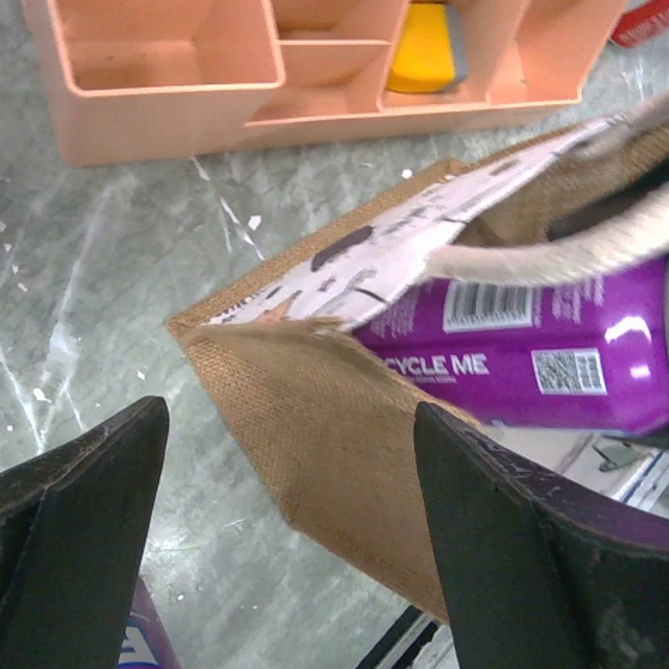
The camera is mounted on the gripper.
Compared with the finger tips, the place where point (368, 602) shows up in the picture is lower.
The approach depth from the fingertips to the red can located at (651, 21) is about 35.8 centimetres.
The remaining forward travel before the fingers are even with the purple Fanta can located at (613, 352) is 1.3 centimetres.
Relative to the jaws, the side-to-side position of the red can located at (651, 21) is 25.5 centimetres to the right.
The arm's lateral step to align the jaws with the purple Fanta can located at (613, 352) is 8.5 centimetres to the right.
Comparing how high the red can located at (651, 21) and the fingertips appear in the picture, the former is higher.
